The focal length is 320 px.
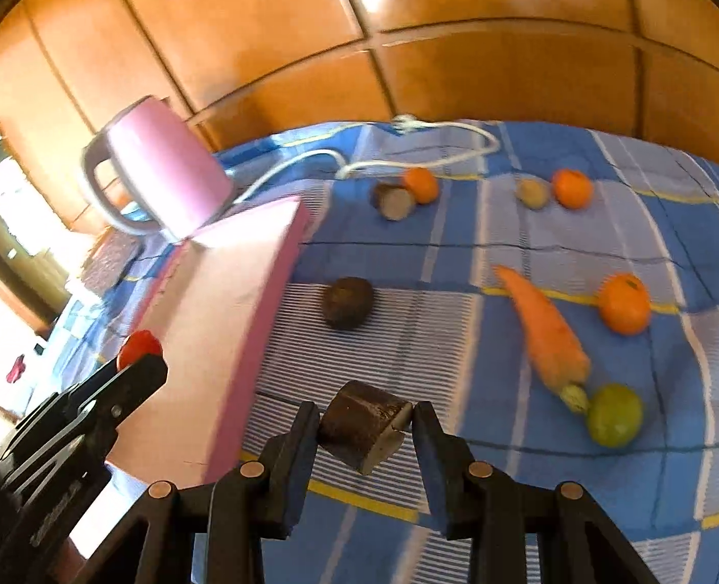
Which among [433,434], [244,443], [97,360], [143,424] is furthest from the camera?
[97,360]

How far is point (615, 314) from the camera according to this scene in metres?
0.14

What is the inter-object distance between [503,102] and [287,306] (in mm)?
402

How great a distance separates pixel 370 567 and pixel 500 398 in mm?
117

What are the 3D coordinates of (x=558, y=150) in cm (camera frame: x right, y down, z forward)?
(22.7, -17.2, 28.7)

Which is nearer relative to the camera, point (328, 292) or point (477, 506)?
point (477, 506)

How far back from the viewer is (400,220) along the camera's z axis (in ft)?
0.95

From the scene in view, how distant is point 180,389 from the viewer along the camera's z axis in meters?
0.23

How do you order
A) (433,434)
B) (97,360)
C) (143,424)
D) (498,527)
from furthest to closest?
(97,360), (143,424), (433,434), (498,527)

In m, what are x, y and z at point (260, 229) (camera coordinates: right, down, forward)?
(-0.114, -0.075, 0.349)

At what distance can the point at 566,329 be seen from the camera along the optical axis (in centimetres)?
14.7

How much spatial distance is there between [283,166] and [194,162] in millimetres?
139

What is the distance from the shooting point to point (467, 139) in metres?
0.34

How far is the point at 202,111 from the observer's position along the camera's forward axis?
49.5cm

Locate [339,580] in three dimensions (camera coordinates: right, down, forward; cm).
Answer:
(-1.1, 14.8, 11.2)

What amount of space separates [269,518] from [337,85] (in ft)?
1.70

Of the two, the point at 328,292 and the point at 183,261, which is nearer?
the point at 328,292

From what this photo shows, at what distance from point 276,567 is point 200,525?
0.12 metres

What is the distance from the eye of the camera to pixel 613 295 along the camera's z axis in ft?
0.48

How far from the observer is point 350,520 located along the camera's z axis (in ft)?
0.44

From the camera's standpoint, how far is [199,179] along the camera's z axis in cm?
39.7

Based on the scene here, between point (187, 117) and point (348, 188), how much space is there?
1.503 ft
